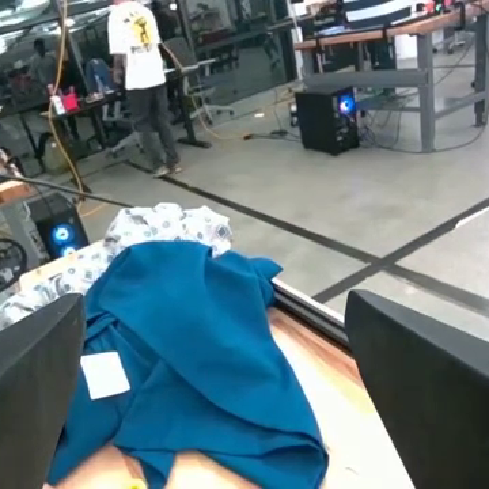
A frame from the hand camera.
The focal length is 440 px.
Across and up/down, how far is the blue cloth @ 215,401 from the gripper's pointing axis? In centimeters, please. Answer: 2.0 right, then 23.8 down
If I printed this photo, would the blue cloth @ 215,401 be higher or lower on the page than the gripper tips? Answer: lower
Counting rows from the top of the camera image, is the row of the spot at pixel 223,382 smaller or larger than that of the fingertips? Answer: larger
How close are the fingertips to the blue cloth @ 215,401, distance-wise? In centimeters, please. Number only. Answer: 34.9
